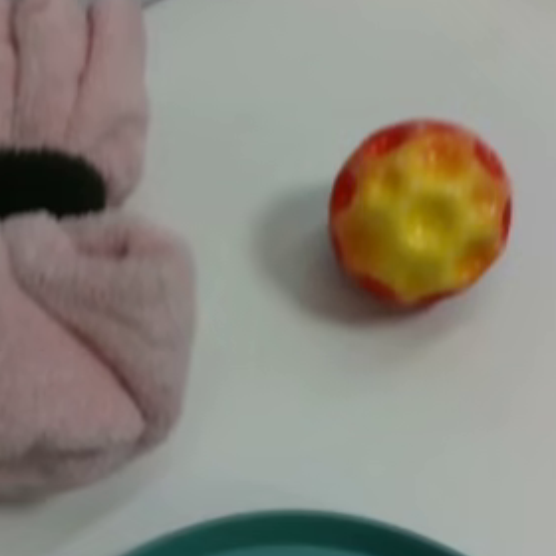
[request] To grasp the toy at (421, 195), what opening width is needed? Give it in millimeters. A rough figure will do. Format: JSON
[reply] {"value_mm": 64}
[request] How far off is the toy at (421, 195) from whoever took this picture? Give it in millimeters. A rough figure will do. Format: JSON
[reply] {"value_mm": 428}
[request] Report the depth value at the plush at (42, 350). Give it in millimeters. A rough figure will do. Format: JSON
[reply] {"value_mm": 384}
